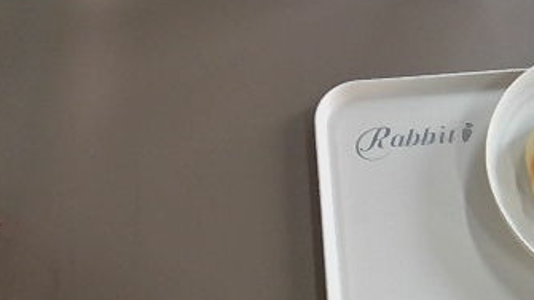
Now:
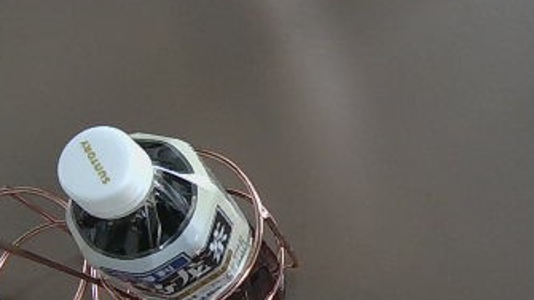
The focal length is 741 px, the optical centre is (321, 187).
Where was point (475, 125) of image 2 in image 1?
[203, 145]
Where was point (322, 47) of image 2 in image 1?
[104, 53]
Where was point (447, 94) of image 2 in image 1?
[190, 115]
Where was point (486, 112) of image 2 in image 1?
[216, 137]
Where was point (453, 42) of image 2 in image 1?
[213, 75]
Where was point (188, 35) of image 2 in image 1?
out of view
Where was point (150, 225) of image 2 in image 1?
out of view
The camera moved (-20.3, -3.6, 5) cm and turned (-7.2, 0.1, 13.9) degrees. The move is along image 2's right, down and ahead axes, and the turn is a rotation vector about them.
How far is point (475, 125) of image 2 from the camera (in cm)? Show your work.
In image 1: (203, 145)
Lens distortion: small
Without the rotation = (203, 145) rotated by (7.2, -0.1, -13.9) degrees = (182, 82)
Parallax in x = 182 - 475 = -293 px
Pixels from centre = 182 - 321 = -139 px
Depth = (focal length * move right - pixels from centre * move ahead) / parallax = (741 * (-20.3) - (-139) * 5) / (-293) = (-15042.3 - (-695)) / (-293) = -14347.3 / (-293) = 49.0 cm
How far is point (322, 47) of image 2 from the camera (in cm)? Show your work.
In image 1: (104, 53)
Lens distortion: small
Without the rotation = (104, 53) rotated by (7.2, -0.1, -13.9) degrees = (59, 14)
Parallax in x = 59 - 322 = -263 px
Pixels from centre = 59 - 321 = -262 px
Depth = (focal length * move right - pixels from centre * move ahead) / parallax = (741 * (-20.3) - (-262) * 5) / (-263) = (-15042.3 - (-1310)) / (-263) = -13732.3 / (-263) = 52.2 cm
